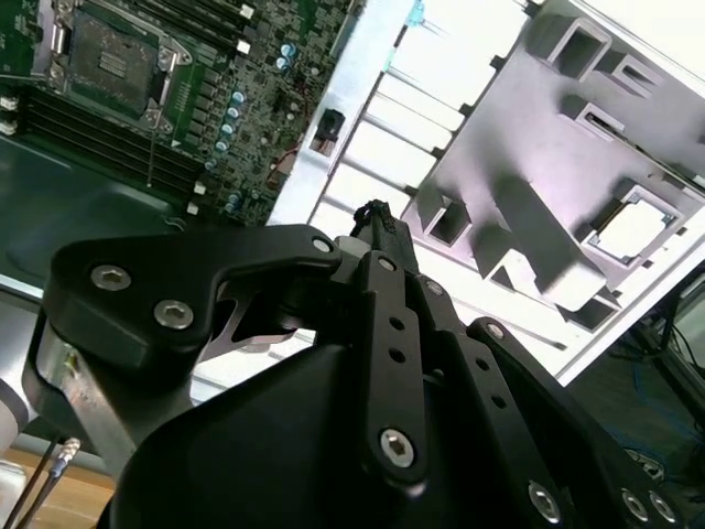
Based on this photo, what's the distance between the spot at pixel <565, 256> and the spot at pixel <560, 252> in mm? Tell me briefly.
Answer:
approx 8 mm
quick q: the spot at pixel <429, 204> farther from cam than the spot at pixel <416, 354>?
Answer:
Yes
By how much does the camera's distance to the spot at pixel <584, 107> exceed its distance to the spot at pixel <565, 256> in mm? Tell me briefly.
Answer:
About 54 mm further away.
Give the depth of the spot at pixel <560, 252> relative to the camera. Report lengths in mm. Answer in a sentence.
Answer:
It's roughly 264 mm from the lens.
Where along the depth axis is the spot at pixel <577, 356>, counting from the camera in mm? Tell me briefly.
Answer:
Depth: 474 mm.
